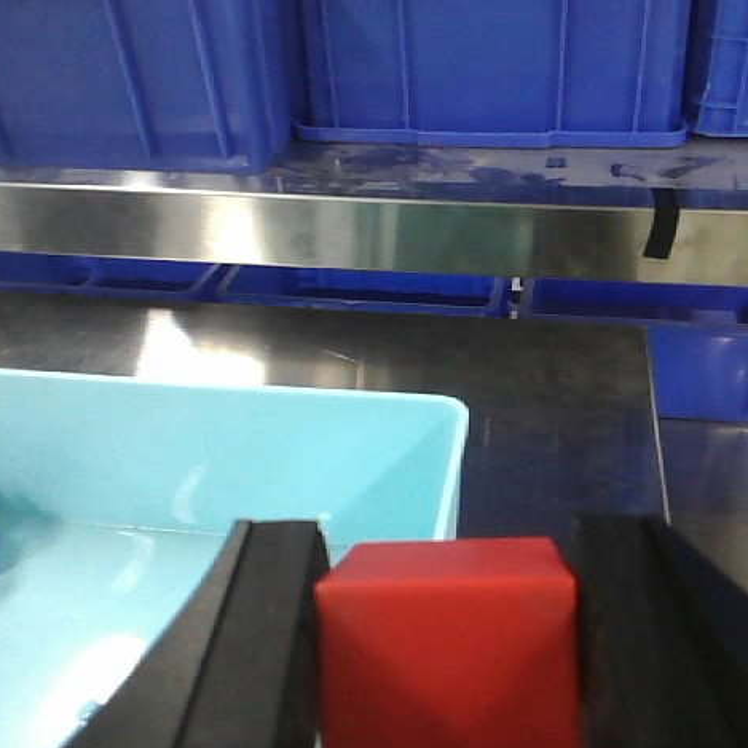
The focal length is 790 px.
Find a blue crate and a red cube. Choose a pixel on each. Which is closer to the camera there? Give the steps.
Blue crate: at (455, 72), depth ≈ 68.7 cm
Red cube: at (448, 669), depth ≈ 9.8 cm
Compare the depths: 9.8 < 68.7
Closer: red cube
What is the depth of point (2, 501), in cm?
44.7
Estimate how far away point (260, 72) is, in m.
0.631
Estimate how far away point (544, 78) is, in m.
0.680
